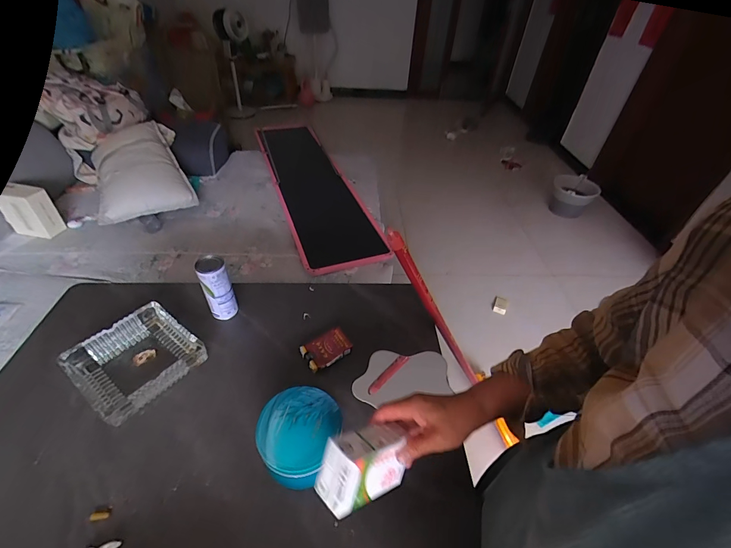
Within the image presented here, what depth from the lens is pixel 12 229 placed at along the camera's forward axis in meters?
1.263

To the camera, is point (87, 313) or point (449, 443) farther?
point (87, 313)

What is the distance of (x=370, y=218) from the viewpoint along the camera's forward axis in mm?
1528

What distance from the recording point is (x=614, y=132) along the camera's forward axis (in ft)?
7.059

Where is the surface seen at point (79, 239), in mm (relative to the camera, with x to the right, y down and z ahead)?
(-1078, -129, 1290)

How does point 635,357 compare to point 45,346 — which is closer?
point 635,357

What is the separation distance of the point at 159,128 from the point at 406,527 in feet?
6.029

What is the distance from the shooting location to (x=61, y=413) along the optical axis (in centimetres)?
54.8

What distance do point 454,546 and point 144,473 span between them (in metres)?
0.442

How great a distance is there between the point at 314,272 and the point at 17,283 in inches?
37.17

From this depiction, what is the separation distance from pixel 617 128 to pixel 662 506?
260.9cm

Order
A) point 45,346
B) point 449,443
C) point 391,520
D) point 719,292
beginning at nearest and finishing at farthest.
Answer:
point 719,292, point 449,443, point 391,520, point 45,346

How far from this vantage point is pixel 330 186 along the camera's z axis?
1.674 metres

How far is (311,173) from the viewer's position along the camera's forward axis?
1.711 metres

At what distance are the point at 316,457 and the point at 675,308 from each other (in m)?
0.418

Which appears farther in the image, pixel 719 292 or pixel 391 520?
pixel 391 520

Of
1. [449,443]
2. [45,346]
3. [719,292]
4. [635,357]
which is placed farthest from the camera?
[45,346]

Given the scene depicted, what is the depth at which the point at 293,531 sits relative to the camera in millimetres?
451

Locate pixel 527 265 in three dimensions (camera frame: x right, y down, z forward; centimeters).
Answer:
(85.3, -4.2, 179.9)

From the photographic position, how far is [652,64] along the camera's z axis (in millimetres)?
1879

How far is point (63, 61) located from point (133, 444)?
2079 mm

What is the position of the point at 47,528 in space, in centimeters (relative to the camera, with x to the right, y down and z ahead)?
(-40.9, 32.7, 44.0)

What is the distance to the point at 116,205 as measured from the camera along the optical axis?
1288mm
